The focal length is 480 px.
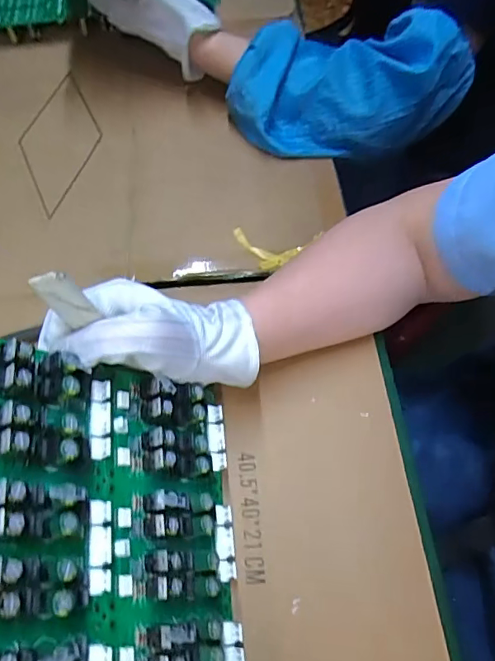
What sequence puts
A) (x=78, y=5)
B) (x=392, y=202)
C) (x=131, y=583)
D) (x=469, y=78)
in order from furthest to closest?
(x=78, y=5) → (x=469, y=78) → (x=392, y=202) → (x=131, y=583)

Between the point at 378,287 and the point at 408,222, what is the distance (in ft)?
0.18

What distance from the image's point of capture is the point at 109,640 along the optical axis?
21.5cm

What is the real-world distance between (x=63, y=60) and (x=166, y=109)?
0.17 metres

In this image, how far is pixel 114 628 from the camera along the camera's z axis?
22.1 cm

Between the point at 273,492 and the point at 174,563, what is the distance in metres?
0.10

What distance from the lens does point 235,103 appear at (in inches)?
20.18

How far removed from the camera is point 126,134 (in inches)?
21.03

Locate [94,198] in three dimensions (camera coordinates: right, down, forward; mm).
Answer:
(-154, -125, 488)

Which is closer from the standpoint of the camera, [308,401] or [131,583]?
[131,583]

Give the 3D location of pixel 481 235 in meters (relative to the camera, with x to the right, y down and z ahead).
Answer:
(0.152, -0.057, 0.335)

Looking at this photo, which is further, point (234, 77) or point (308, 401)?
point (234, 77)

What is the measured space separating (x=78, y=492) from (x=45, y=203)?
1.150ft

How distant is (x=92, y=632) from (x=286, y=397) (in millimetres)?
209

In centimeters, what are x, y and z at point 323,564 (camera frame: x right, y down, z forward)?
(5.0, 15.7, 29.8)

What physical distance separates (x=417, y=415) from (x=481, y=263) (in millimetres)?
169

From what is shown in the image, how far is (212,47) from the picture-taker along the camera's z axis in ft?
1.73

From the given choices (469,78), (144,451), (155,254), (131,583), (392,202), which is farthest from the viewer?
(469,78)

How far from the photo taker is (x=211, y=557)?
26.0 centimetres

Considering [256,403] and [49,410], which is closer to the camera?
[49,410]

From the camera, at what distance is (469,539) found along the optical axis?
41.3cm

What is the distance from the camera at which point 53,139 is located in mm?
525

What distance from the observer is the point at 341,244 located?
14.63 inches
